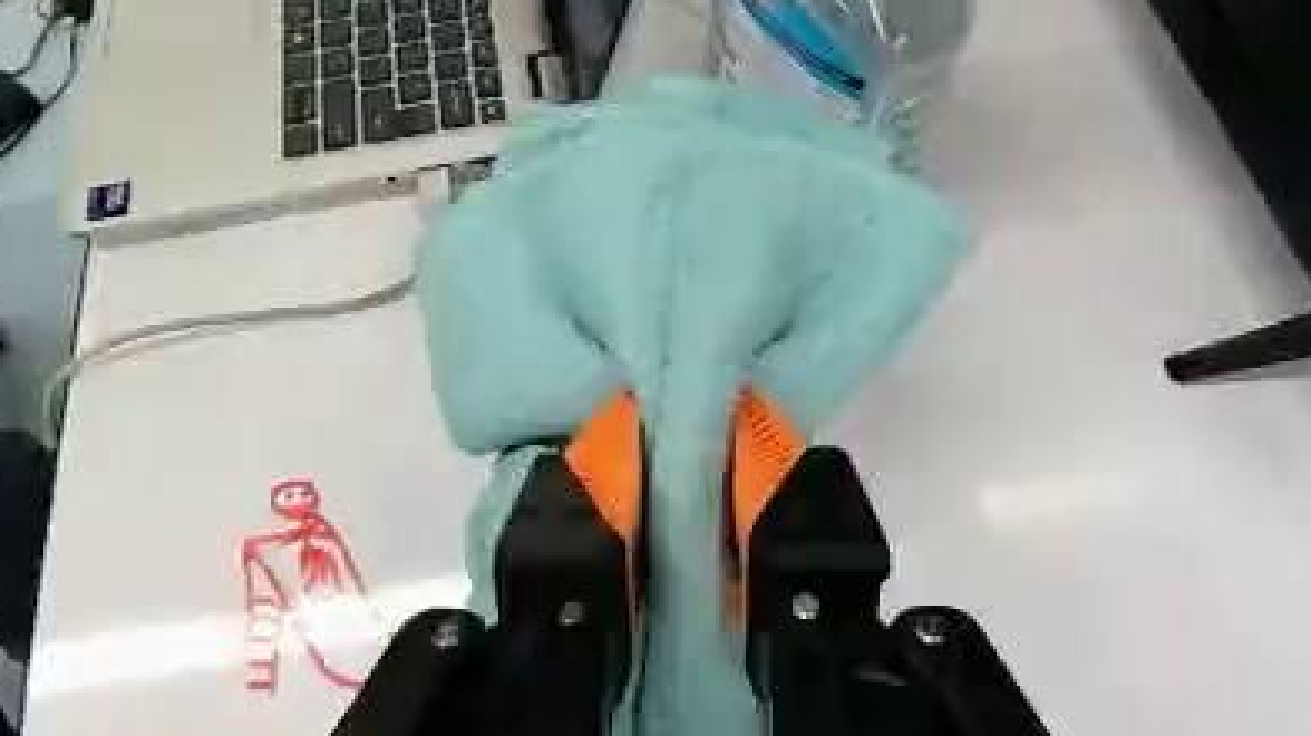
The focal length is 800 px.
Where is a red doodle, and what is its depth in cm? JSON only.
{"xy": [329, 577], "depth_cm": 29.4}
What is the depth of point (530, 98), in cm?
37.4
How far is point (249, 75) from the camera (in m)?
0.38
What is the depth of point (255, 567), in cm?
29.6
